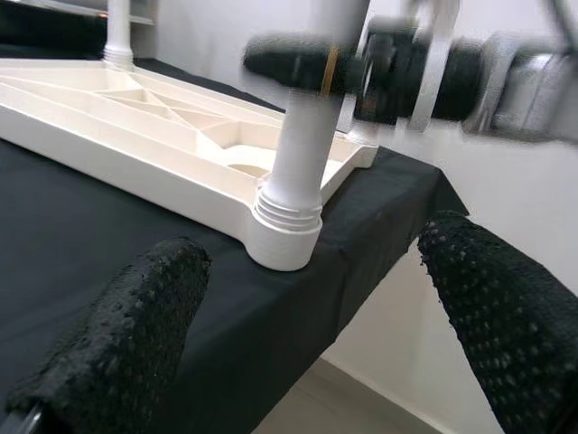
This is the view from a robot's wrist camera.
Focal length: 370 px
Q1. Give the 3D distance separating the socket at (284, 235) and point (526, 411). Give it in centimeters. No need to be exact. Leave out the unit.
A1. 24

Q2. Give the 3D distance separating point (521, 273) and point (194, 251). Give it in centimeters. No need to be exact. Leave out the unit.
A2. 7

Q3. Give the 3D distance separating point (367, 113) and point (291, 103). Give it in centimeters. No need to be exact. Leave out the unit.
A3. 6

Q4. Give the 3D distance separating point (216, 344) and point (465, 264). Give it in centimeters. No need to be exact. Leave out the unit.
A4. 20

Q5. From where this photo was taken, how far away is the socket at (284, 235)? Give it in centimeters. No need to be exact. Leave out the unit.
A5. 30

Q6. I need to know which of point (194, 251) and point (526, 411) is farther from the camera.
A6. point (194, 251)

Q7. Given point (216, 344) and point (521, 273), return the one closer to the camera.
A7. point (521, 273)

